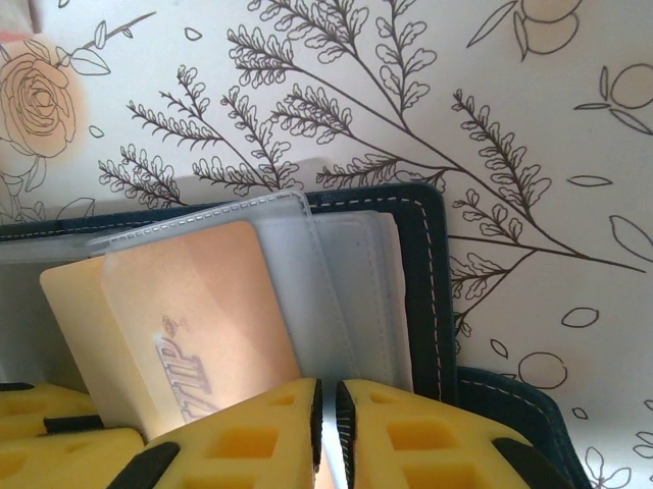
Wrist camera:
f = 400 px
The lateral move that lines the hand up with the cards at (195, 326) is 3 centimeters to the left.
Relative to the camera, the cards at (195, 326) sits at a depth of 9 centimeters.
